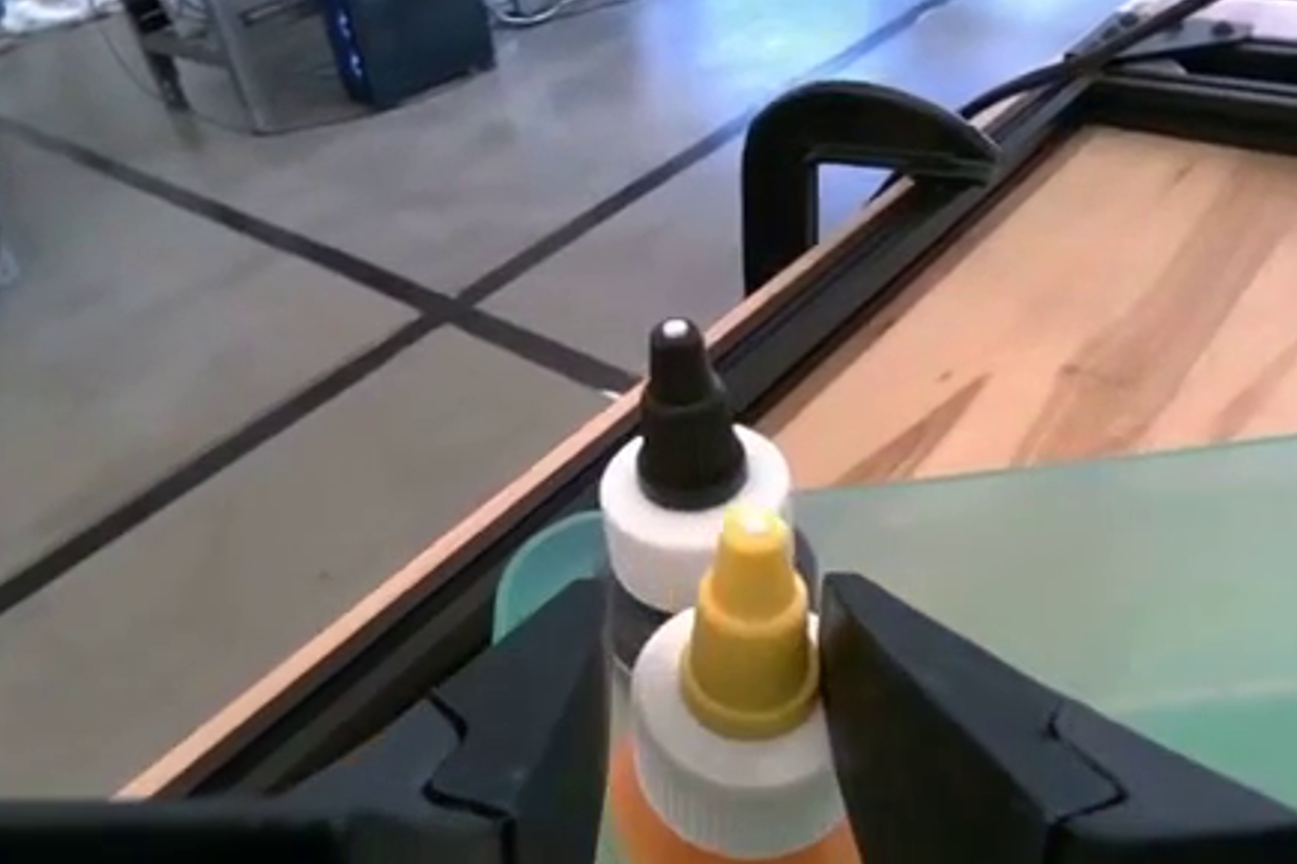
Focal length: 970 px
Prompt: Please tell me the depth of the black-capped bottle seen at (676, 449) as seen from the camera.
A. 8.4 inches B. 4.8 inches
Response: B. 4.8 inches

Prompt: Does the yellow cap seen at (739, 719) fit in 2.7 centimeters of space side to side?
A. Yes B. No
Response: A. Yes

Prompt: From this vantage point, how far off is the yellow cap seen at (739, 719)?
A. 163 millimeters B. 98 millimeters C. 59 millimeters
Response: B. 98 millimeters

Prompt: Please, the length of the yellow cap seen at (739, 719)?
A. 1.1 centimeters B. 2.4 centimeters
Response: B. 2.4 centimeters

